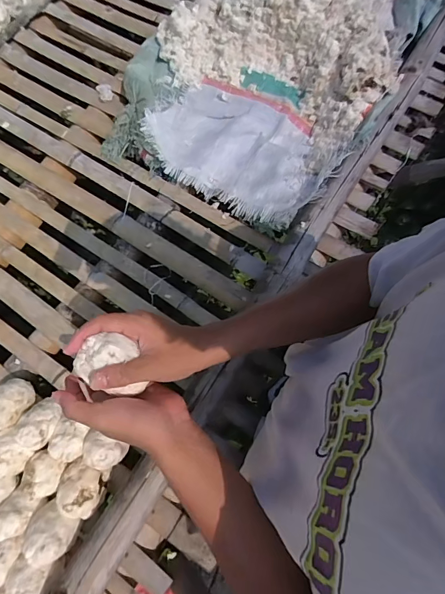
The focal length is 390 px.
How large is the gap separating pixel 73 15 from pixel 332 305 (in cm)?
112.5

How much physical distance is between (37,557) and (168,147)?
74.7 centimetres

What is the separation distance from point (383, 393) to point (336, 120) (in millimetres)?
699

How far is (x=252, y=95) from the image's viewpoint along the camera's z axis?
911 millimetres

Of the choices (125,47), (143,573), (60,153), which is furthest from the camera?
(125,47)

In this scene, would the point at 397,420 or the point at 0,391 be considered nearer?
the point at 397,420

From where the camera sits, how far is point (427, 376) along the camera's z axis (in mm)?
243

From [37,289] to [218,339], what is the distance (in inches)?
19.26

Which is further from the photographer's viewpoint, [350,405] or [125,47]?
[125,47]

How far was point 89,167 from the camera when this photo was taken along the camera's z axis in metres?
0.851

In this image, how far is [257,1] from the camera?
869 mm

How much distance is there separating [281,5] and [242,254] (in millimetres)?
580

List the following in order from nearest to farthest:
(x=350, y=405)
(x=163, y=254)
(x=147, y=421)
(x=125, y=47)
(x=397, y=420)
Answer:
(x=397, y=420)
(x=350, y=405)
(x=147, y=421)
(x=163, y=254)
(x=125, y=47)

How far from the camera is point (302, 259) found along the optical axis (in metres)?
0.678

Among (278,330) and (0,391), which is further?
(0,391)

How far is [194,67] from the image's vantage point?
93.3 cm

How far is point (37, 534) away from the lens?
0.540 meters

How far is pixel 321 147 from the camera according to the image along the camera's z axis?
2.686 feet

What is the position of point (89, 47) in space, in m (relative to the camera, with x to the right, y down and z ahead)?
(-0.351, -0.655, 1.026)

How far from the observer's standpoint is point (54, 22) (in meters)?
1.061

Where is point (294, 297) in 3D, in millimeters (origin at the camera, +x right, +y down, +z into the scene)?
(83, 0, 451)

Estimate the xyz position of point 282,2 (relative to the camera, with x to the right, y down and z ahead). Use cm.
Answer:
(13.2, -65.0, 86.3)

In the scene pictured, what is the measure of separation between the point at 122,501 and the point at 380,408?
1.402ft
